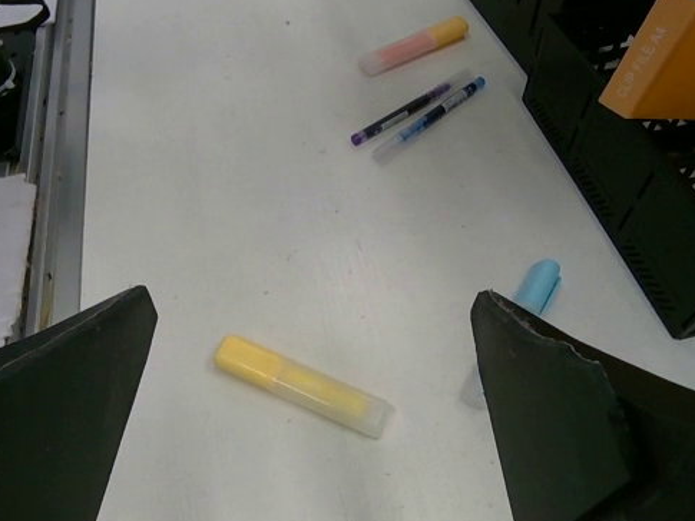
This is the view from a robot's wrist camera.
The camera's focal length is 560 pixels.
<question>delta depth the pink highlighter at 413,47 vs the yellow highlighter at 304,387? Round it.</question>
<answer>About 0.19 m.</answer>
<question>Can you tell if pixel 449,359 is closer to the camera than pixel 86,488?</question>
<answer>No.</answer>
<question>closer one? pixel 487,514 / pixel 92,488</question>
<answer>Pixel 92,488.</answer>
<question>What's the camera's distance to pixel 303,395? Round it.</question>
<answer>About 0.35 m.</answer>
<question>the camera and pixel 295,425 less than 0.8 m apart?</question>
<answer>Yes.</answer>
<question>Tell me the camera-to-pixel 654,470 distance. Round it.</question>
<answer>About 0.07 m.</answer>
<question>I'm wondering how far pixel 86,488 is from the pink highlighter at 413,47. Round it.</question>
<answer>About 0.51 m.</answer>
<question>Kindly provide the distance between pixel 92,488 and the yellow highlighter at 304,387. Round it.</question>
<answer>About 0.24 m.</answer>
